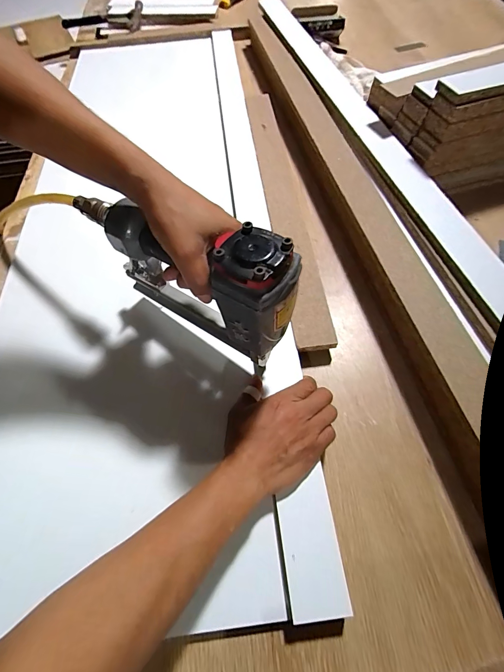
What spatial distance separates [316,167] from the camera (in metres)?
0.560

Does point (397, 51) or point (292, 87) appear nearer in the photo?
point (292, 87)

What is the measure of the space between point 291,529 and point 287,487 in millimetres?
37

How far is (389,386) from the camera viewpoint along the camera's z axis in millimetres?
391

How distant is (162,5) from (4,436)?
1.143m

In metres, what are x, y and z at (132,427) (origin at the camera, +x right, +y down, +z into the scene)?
(-0.137, 0.104, 0.373)

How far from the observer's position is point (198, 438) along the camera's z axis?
36.1 cm

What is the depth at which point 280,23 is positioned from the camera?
0.751 metres

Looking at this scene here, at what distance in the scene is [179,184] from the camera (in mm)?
266

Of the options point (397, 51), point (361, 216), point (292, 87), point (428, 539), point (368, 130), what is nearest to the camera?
point (428, 539)

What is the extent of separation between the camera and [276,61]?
70.7cm

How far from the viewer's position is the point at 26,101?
0.235 m

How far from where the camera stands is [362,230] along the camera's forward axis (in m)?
0.446

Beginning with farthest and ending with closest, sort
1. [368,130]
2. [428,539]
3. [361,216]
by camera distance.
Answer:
[368,130]
[361,216]
[428,539]

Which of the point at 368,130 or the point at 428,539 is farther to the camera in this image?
the point at 368,130

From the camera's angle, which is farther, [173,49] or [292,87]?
[173,49]

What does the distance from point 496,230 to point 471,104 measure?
18.7 cm

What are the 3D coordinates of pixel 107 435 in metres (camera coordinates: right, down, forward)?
(-0.164, 0.113, 0.371)

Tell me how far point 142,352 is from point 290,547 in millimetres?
272

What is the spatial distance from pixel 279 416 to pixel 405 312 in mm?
194

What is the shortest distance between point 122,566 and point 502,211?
2.214 ft

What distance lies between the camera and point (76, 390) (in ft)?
1.299

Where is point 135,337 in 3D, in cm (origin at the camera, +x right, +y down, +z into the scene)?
(-15.1, 0.2, 42.6)
